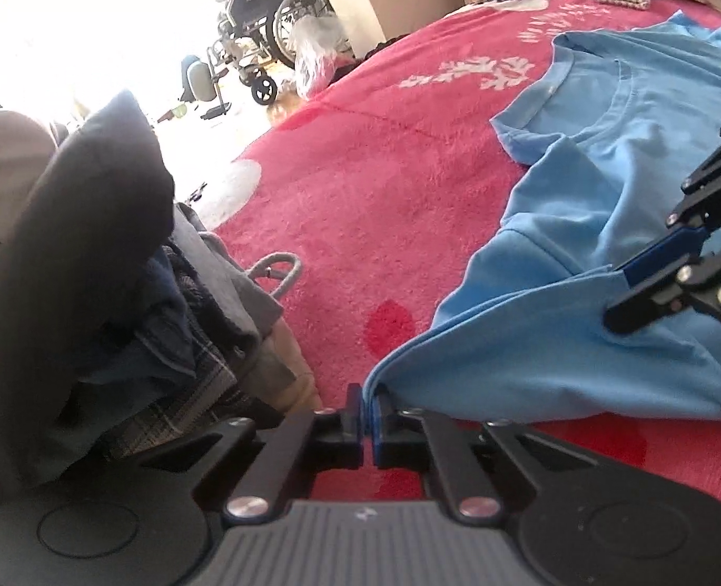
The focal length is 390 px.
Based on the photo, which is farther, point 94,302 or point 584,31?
point 584,31

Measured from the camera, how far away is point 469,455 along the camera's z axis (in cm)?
7.5

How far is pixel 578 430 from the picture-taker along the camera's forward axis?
14.4cm

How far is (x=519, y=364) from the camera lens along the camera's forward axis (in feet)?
0.49

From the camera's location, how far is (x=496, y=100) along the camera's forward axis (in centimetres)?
30.8

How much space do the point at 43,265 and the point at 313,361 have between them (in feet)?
0.55

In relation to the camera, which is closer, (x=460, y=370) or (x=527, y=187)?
(x=460, y=370)

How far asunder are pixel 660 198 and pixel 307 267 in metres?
0.24

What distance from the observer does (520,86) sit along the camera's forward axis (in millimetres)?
311

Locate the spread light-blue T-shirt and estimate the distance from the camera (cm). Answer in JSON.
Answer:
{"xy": [599, 204], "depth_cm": 20.5}

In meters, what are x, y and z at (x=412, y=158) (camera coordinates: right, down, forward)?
(0.041, -0.106, 0.298)

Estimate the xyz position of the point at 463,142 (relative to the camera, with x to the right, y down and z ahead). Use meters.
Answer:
(0.081, -0.119, 0.289)

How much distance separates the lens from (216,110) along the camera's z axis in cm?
183.8

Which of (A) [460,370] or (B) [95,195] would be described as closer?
(B) [95,195]

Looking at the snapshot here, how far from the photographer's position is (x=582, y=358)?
147mm

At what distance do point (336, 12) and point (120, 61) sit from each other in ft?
5.63

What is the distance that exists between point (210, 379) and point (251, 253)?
176mm

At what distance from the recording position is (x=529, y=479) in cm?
6.3
